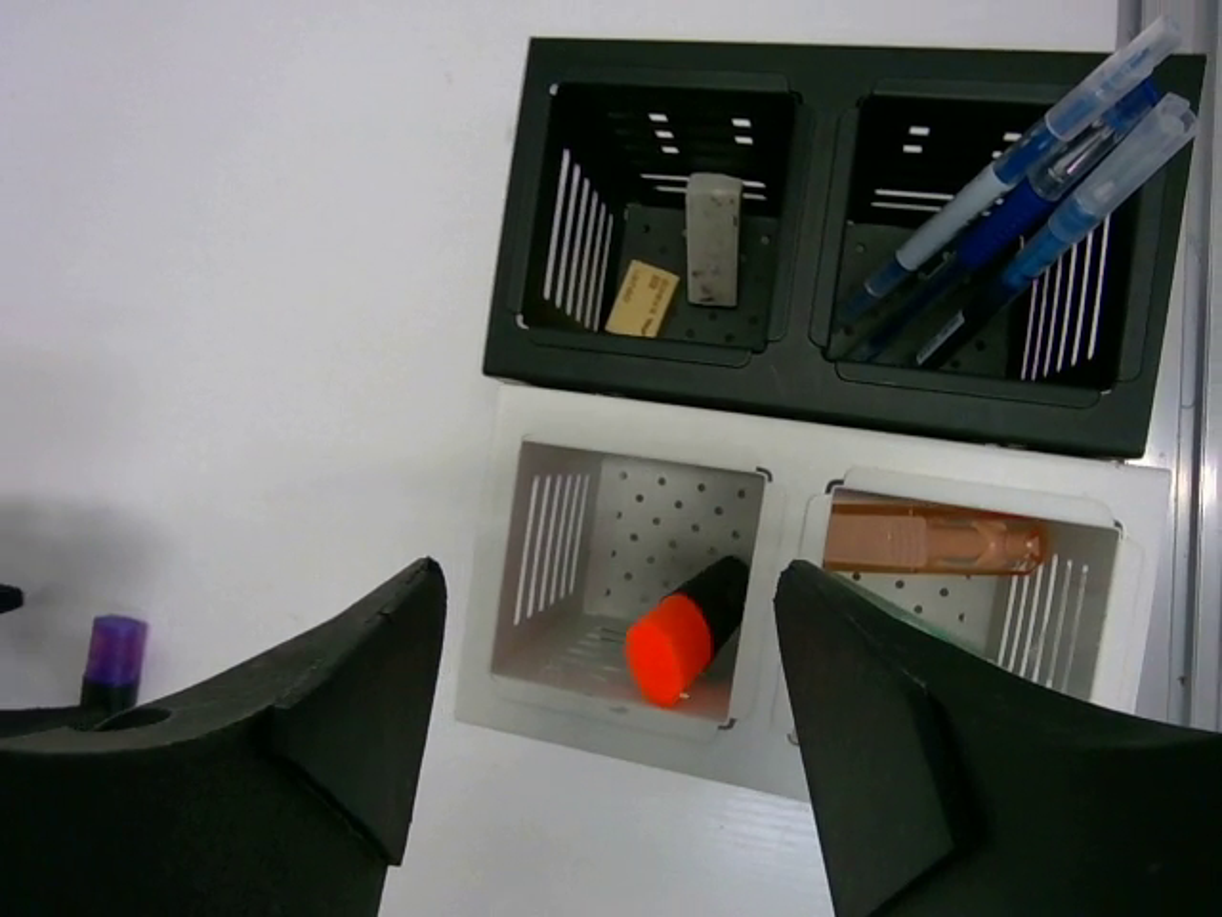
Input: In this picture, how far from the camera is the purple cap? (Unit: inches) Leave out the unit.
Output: 15.7
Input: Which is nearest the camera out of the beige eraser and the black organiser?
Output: black organiser
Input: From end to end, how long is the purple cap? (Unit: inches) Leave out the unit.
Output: 1.4
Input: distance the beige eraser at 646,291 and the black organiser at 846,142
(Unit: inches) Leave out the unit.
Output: 4.7
